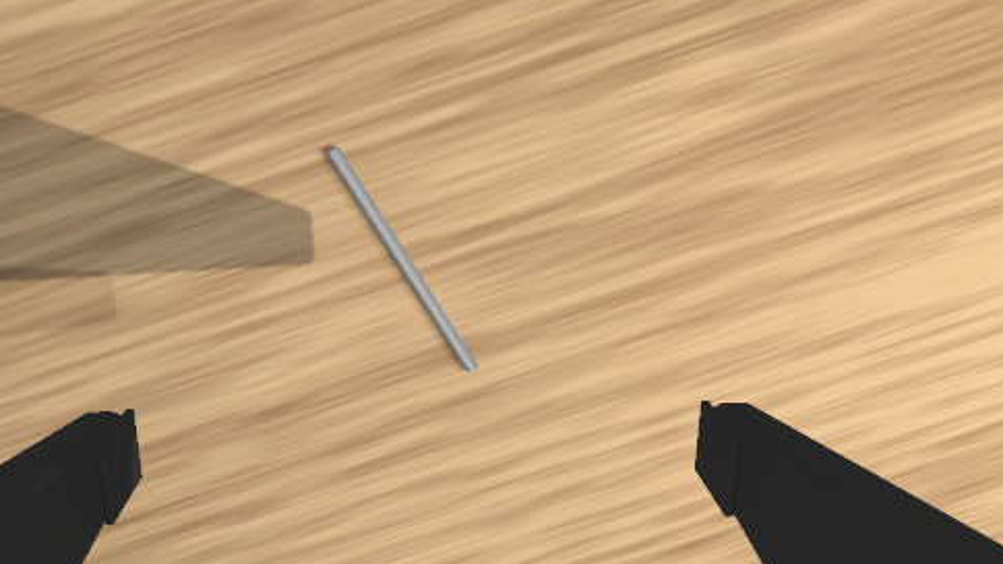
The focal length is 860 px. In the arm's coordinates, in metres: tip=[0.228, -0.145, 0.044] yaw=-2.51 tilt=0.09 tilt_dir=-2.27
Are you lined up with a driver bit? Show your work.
Driver bit: at (402, 257)
Going straight down, the gripper lands at: (384, 286)
Offset right in the image: about 0.005 m
Offset up in the image: about 0.009 m
Image right, in the arm's axes = (cos(yaw), sin(yaw)) = (cos(-2.51), sin(-2.51)) = (-0.807, -0.590)
Image up, in the arm's axes = (-sin(yaw), cos(yaw)) = (0.590, -0.807)
Move = offset right * image right + offset up * image up = 0.005 * (-0.807, -0.590) + 0.009 * (0.590, -0.807) = (0.001, -0.010) m
Target = tip + move = (0.228, -0.145) + (0.001, -0.010) = (0.229, -0.155) m
Distance to move = sqrt(0.001^2 + (-0.010)^2) = 0.010 m
Lined up (within 0.02 m)? 0.010 < 0.02, so yes
